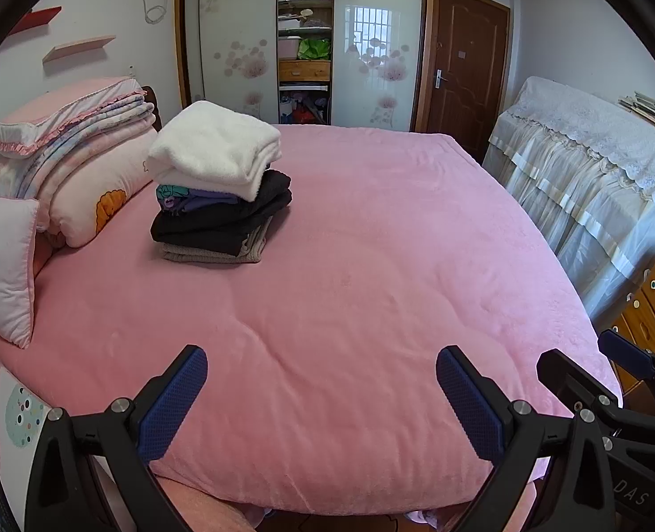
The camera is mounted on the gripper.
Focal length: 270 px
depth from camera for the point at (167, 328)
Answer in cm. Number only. 38.1
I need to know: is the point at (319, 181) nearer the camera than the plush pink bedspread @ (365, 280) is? No.
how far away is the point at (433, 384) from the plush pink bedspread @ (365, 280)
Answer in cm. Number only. 21.2
